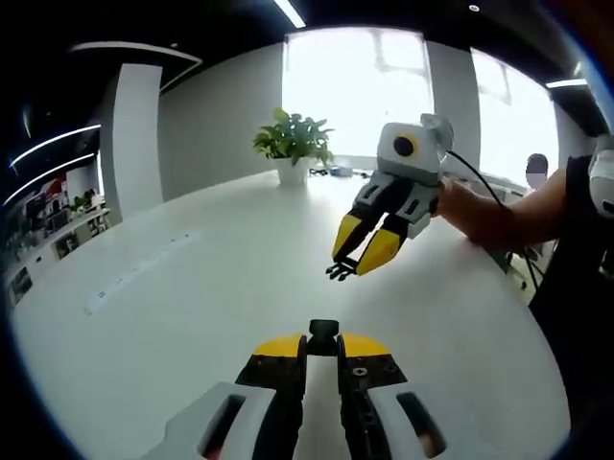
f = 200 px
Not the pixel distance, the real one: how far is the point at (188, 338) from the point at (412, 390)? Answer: 192 millimeters
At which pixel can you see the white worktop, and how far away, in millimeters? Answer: (172, 317), 171 millimeters
